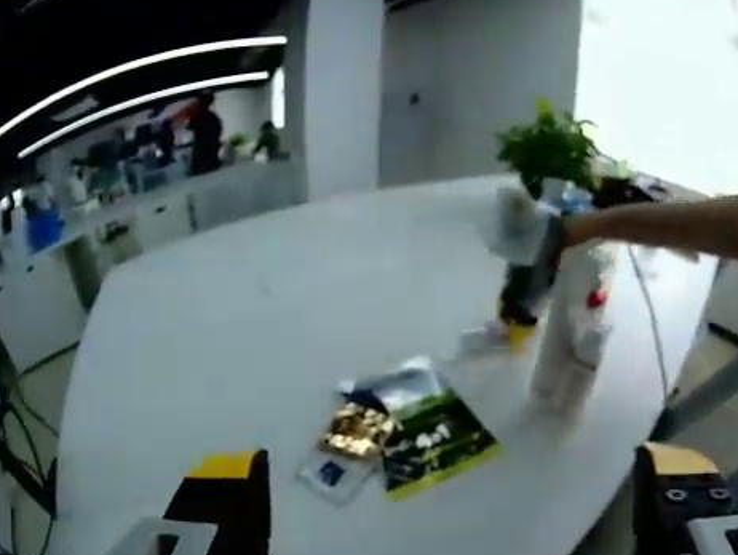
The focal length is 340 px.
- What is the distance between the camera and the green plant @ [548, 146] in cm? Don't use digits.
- eighty-nine centimetres
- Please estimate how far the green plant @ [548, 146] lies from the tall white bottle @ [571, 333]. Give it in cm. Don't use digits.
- eighty-six centimetres
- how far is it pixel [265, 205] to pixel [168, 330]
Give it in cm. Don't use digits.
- seventy-six centimetres
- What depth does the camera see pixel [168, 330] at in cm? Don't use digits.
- fifty-two centimetres
